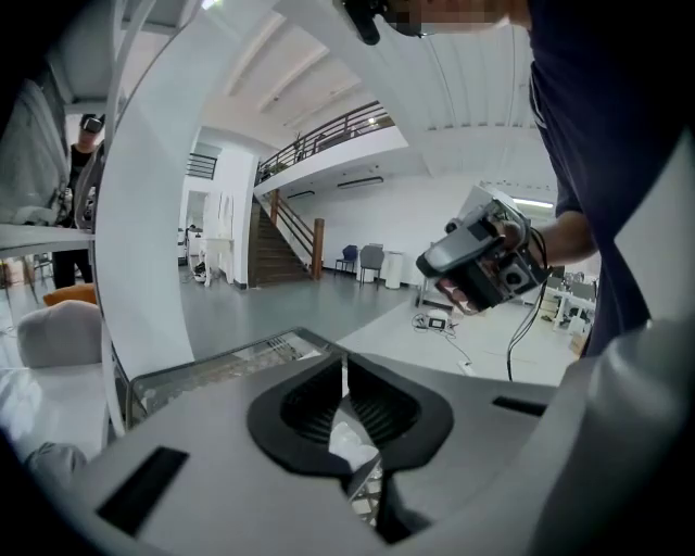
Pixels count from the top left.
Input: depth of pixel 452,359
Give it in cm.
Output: 135.3 cm
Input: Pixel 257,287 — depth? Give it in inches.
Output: 94.1 in
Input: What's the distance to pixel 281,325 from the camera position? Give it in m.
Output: 1.435 m
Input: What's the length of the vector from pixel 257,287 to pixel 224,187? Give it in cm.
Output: 225.0 cm
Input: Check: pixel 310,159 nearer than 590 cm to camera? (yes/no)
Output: Yes
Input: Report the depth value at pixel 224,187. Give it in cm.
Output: 260.0 cm
